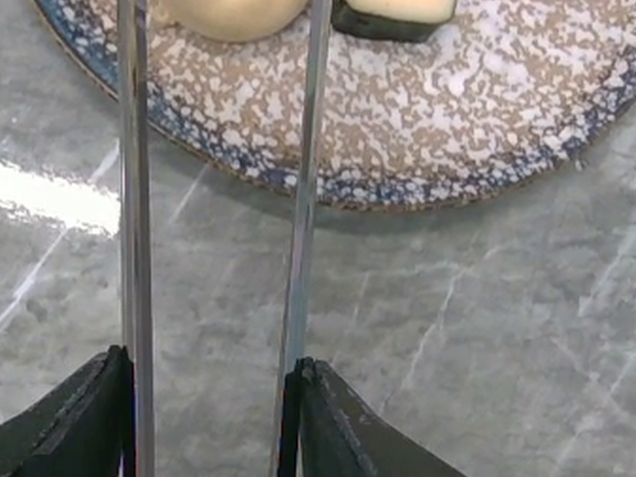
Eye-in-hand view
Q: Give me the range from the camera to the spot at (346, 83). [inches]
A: 10.9 inches
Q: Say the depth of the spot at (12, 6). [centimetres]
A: 25.7 centimetres
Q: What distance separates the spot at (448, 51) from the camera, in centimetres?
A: 29.0 centimetres
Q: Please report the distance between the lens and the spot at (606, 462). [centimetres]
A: 29.4 centimetres
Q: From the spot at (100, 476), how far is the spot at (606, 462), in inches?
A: 9.3 inches
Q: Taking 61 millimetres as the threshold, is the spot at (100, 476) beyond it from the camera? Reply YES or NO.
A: YES
